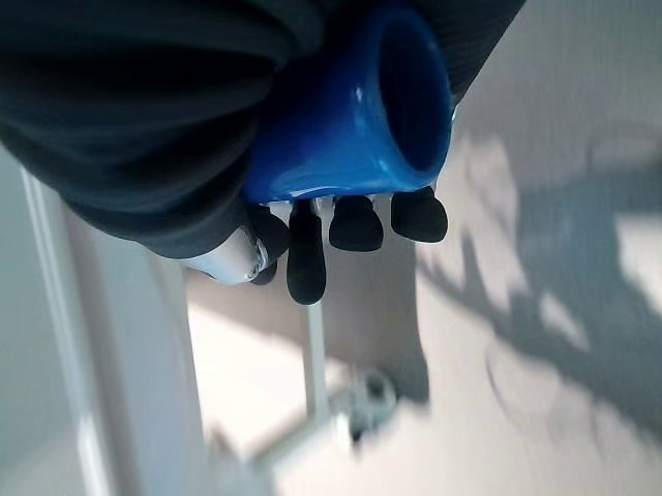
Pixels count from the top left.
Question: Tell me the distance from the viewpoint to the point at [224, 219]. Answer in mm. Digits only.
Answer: 78

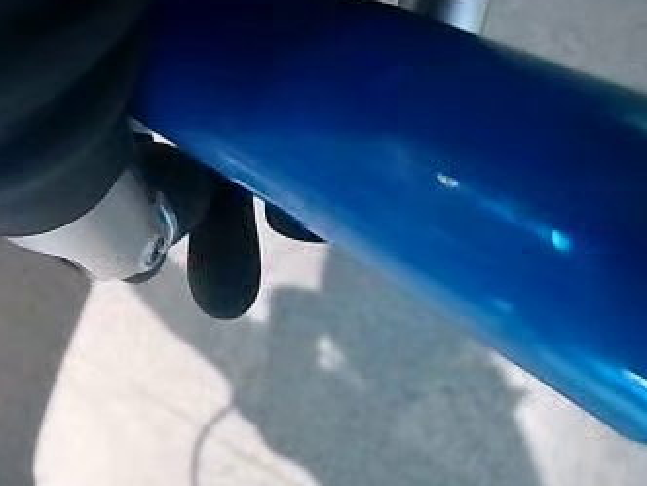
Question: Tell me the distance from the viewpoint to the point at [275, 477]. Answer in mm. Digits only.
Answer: 417

